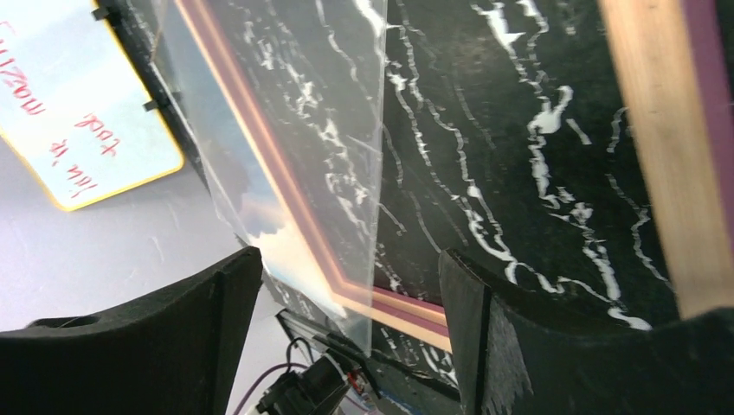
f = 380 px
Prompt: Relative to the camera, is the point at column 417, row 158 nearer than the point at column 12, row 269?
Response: yes

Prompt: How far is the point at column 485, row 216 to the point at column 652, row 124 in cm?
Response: That's roughly 10.0 centimeters.

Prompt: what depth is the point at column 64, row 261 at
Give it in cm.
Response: It's about 71.2 centimeters away.

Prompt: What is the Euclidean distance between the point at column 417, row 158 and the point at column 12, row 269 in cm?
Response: About 83.2 centimeters, straight-line.

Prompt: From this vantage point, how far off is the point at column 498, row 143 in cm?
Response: Somewhere near 16.5 centimeters.

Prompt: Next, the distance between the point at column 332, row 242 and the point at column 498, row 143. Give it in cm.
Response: Somewhere around 24.3 centimeters.

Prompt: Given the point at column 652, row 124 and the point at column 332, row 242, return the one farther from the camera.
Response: The point at column 332, row 242 sits farther back.

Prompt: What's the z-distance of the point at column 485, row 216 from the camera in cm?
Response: 19.5 centimeters or so.

